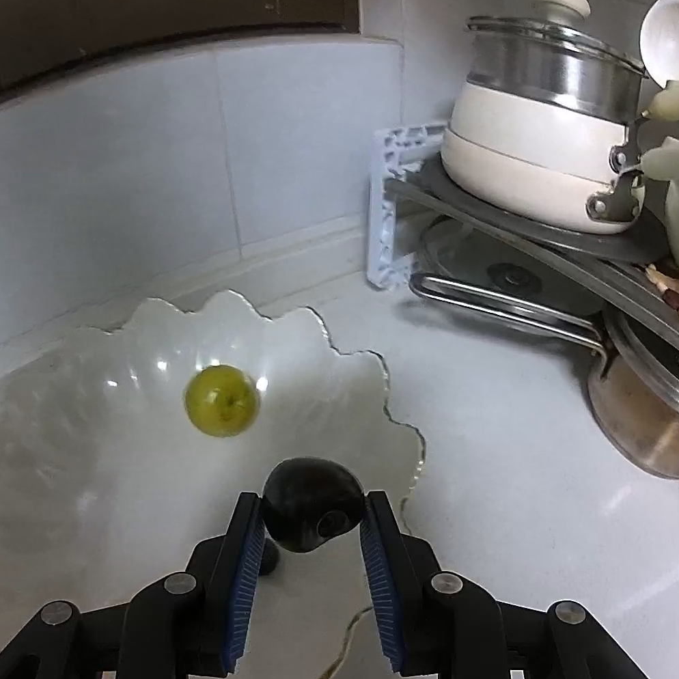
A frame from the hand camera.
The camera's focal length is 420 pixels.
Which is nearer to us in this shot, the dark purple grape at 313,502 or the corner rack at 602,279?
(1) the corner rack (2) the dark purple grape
2
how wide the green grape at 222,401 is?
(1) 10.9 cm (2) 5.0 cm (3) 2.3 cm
2
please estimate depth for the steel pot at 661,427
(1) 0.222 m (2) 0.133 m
1
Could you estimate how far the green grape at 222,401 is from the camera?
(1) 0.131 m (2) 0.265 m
2
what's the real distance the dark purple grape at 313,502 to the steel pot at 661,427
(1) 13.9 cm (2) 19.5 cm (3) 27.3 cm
3
